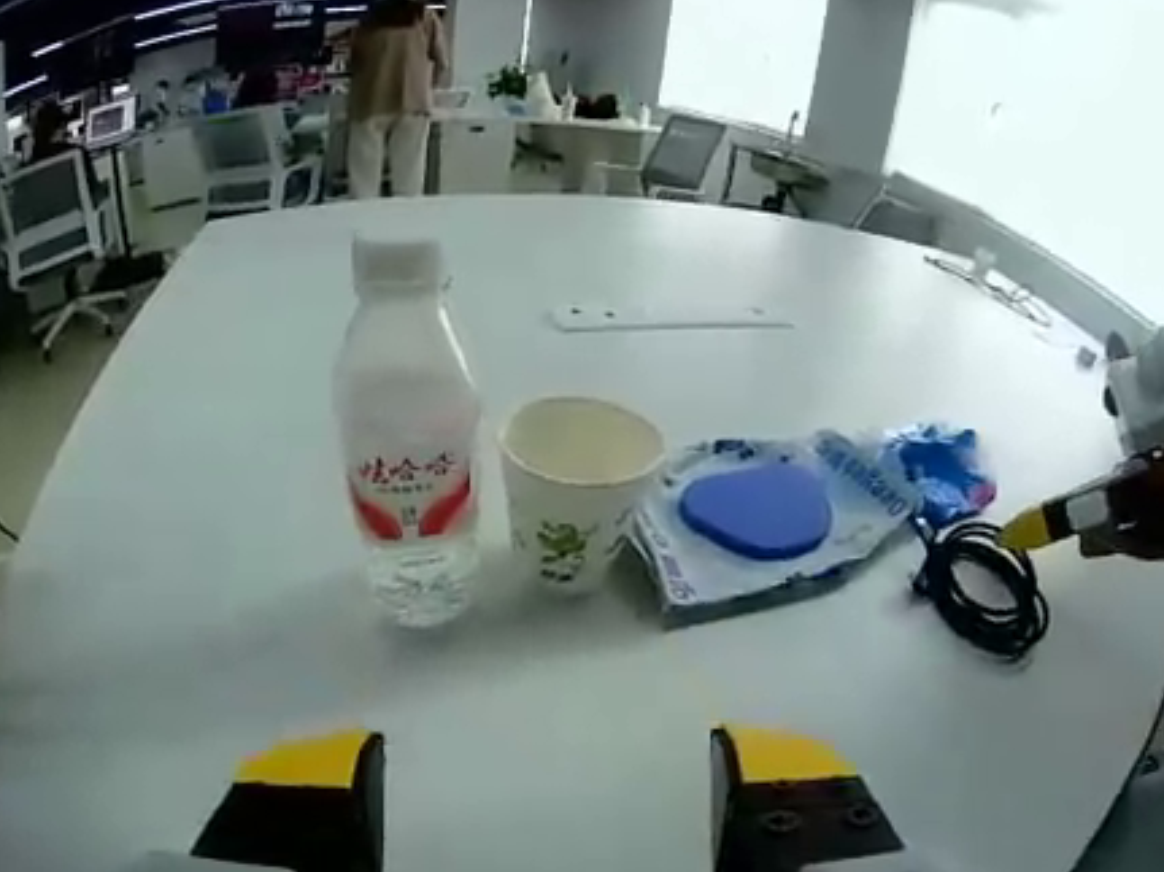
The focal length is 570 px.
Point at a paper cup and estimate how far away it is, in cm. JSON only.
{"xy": [582, 457], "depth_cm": 27.8}
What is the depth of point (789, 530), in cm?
31.7
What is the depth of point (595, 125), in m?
2.829
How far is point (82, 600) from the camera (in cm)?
23.4
